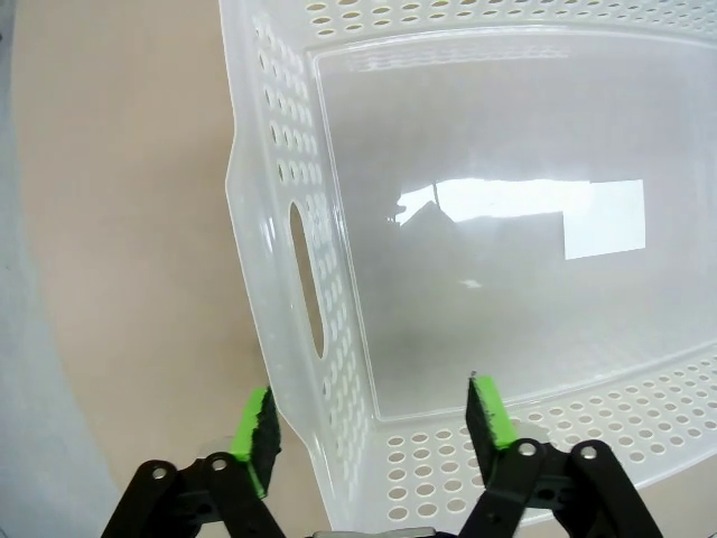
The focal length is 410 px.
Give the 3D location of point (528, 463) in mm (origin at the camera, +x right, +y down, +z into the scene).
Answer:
(42, 47, 88)

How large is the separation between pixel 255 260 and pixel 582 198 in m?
0.148

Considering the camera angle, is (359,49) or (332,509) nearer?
(332,509)

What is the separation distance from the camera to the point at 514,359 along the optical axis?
18.8 cm

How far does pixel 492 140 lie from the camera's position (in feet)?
0.545

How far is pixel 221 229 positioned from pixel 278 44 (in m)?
0.092

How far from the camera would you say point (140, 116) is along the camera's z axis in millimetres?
174

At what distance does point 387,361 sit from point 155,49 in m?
0.197

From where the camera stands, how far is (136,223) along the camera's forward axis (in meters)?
0.187

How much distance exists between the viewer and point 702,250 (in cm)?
16.7

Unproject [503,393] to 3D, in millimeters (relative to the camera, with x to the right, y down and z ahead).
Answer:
(74, 61, 193)

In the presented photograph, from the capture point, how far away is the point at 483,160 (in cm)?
16.9

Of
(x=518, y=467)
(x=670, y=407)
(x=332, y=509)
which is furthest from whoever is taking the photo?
(x=670, y=407)

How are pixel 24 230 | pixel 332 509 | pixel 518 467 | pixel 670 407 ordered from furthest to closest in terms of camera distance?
pixel 24 230
pixel 670 407
pixel 332 509
pixel 518 467

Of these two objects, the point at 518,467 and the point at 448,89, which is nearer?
the point at 518,467

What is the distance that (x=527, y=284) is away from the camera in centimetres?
17.9

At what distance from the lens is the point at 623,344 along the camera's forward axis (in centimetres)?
18.2

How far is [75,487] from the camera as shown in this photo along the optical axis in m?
0.241

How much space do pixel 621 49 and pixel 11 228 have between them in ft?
1.213

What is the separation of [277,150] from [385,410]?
14.0 cm

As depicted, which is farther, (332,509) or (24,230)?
(24,230)

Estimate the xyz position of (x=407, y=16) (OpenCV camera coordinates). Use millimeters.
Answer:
(21, -111, 149)

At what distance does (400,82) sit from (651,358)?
0.197 metres
